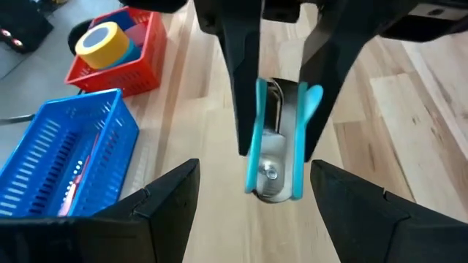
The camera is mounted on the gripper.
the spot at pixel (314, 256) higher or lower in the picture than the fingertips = lower
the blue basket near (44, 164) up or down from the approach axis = down
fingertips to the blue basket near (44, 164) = 0.28 meters
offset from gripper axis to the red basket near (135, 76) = 0.14 meters left, then 0.02 meters up
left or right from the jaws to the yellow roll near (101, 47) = left
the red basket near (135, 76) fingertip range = 0.25 meters
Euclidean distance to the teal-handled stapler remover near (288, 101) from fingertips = 0.04 meters
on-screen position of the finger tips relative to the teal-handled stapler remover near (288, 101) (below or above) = below
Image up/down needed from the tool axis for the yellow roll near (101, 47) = up
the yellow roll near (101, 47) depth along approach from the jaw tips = 0.20 meters
